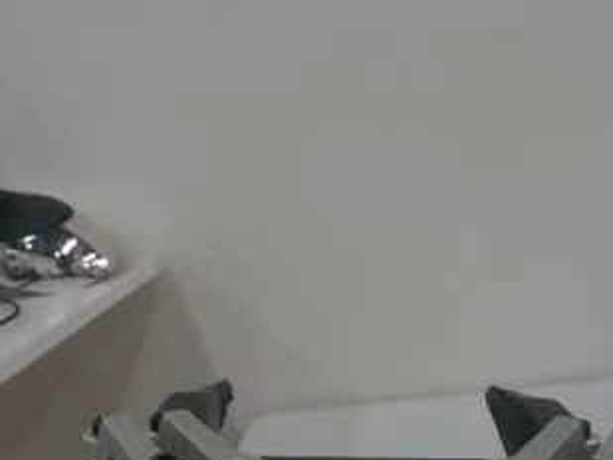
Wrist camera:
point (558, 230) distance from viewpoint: 67.4 cm
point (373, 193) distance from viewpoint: 71.0 cm
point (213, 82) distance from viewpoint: 72.6 cm
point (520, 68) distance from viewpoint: 65.2 cm
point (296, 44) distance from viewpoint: 69.8 cm
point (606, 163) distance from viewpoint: 65.1 cm
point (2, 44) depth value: 77.4 cm
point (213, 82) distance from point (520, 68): 32.8 cm
